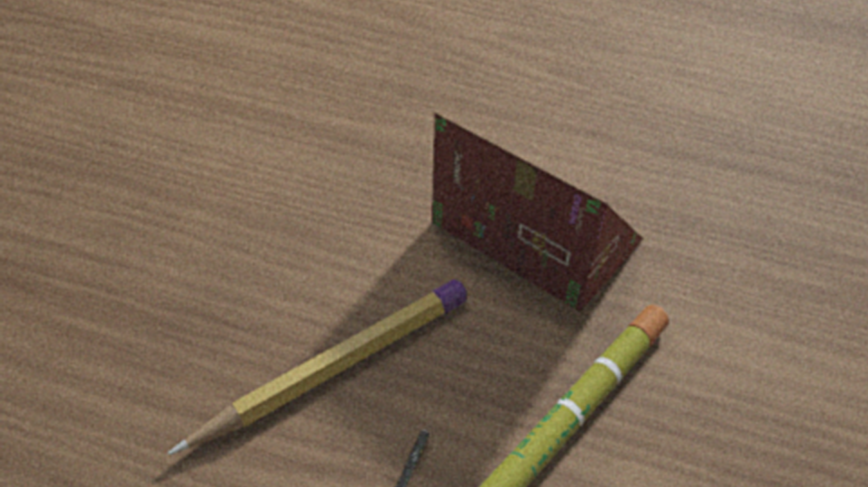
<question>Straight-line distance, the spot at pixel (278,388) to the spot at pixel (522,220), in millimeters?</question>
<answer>91</answer>
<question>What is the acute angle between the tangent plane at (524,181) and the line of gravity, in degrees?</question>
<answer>0</answer>
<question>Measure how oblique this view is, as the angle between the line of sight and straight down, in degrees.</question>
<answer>43</answer>
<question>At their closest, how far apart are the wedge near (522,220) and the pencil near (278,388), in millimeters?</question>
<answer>20</answer>
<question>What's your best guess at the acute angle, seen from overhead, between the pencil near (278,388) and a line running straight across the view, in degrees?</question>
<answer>36</answer>
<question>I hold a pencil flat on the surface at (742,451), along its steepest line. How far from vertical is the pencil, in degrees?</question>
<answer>90</answer>
